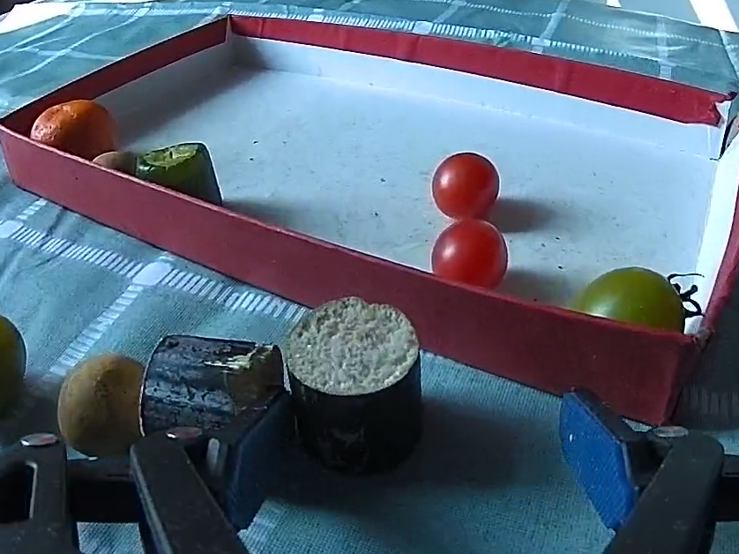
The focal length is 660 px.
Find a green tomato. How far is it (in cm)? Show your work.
Pixel: (628, 296)
Edge pixels: (585, 286), (682, 306)
Size in the image = sqrt((682 - 585)^2 + (306 - 286)^2) = 99 px
Physical size ≈ 2.8 cm
Depth = focal length * physical size / size in the image = 660 * 2.8 / 99 = 18.7 cm
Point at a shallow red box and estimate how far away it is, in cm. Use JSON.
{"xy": [346, 275], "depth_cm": 19.3}
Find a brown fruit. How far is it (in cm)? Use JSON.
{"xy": [100, 402], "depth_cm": 15.1}
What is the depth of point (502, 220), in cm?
26.3
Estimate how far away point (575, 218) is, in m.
0.263
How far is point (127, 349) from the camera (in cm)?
19.7
